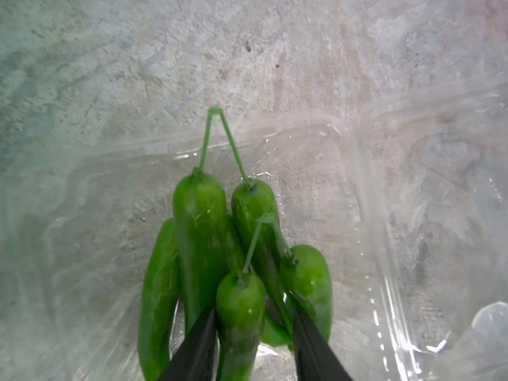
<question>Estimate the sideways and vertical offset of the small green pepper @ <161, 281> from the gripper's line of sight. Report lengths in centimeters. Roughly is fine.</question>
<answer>left: 4, up: 1</answer>
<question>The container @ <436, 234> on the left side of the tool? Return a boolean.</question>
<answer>False</answer>
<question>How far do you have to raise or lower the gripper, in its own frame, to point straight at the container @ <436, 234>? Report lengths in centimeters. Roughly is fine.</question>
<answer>down: 3</answer>
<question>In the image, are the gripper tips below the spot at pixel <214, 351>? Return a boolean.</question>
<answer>False</answer>
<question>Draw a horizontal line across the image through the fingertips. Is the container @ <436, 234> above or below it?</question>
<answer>Above</answer>
